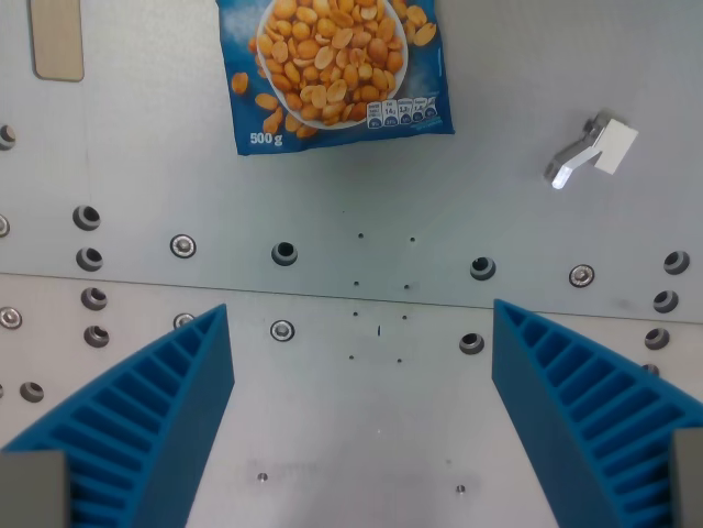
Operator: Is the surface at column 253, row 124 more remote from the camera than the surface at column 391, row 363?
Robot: No
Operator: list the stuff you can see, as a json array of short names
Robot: ["blue bag of nuts", "flat tan piece", "small silver and white object", "metal surface with holes", "blue gripper fingers"]
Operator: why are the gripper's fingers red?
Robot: they're not red, they're blue
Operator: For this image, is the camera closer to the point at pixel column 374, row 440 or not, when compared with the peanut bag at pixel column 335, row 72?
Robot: No
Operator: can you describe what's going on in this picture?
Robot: a gripper with blue ribbed fingers is open above a grey metal surface dotted with holes and screws. a blue bag of nuts lies at the top, with part of a flat tan piece to its left and a small silver and white object over to the right. nothing is being held.
